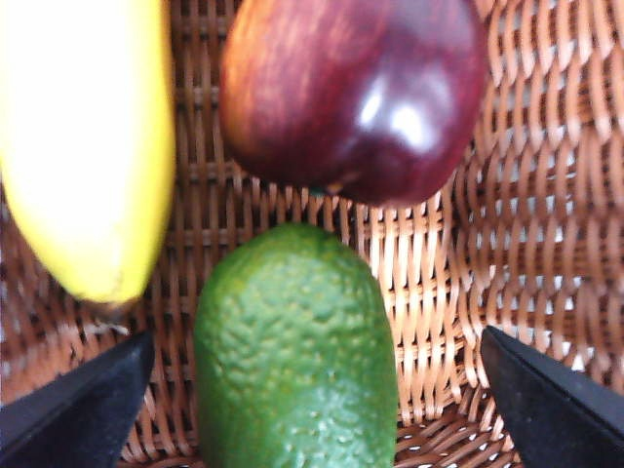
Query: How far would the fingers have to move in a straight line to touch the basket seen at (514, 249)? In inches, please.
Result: 2.6
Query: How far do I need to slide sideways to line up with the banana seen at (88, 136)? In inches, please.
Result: left by 2.1
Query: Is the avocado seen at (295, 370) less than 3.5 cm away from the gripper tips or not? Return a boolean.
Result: true
